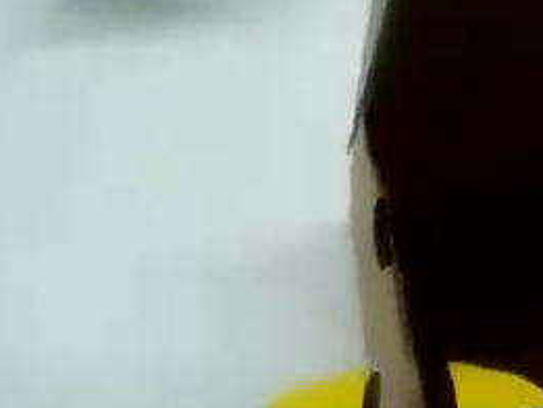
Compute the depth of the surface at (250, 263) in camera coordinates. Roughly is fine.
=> 25 centimeters.
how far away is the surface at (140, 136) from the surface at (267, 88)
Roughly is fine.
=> 11 centimeters.
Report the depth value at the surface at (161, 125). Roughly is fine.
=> 33 centimeters.
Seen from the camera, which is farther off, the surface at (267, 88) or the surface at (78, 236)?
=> The surface at (267, 88).
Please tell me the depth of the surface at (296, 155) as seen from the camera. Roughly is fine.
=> 30 centimeters.
